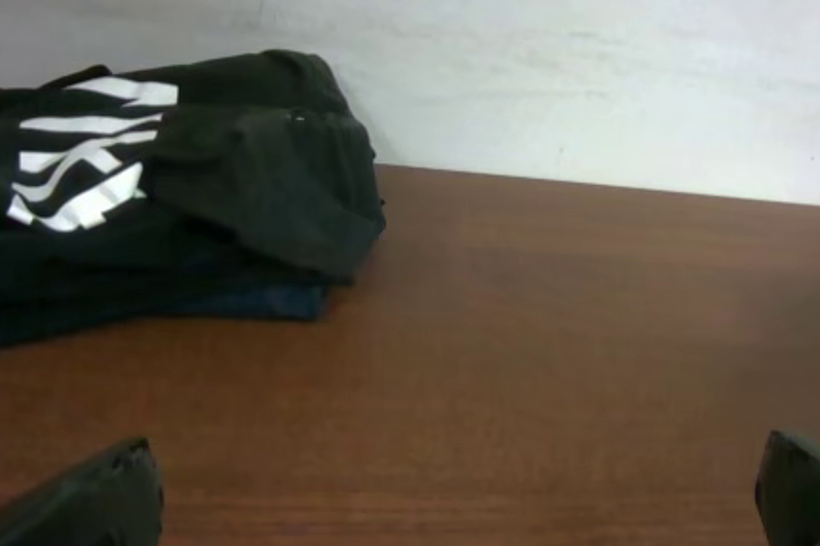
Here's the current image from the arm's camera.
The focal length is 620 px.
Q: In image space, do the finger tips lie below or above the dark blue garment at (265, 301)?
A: below
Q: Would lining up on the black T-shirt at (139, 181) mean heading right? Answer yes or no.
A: no
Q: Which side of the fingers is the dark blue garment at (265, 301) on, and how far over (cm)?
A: 12.4 left
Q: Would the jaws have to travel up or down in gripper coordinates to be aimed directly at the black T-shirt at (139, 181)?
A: down
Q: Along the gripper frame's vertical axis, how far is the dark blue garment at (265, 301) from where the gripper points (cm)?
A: 12.6 down
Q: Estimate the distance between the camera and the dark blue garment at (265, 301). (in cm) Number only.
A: 38.3
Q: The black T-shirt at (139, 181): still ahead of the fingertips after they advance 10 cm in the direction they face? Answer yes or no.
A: yes
